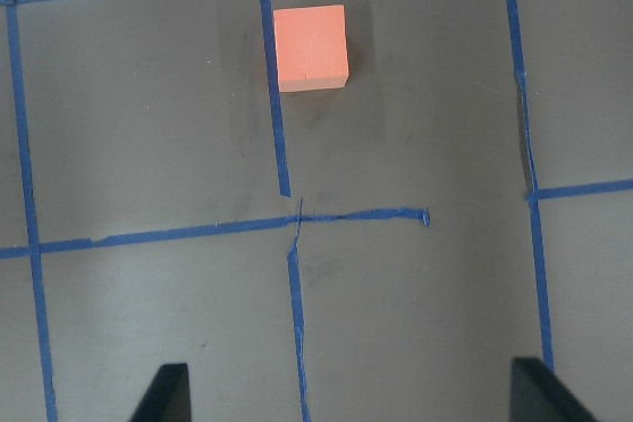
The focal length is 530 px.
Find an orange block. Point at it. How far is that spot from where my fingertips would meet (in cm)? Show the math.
Where the fingertips would meet: at (346, 373), depth ≈ 16.0 cm
Orange block: at (311, 50), depth ≈ 44.8 cm
Forward = object depth - fingertip depth = 44.8 - 16.0 = 28.8 cm
Right of the fingertips ≈ -0.8 cm
Down from the fingertips ≈ -17.1 cm
Distance = sqrt(forward^2 + right^2 + down^2) = sqrt(28.8^2 + (-0.8)^2 + (-17.1)^2) = 33.5 cm
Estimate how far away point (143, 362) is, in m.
0.508
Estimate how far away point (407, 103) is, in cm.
50.9
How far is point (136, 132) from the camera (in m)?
0.506
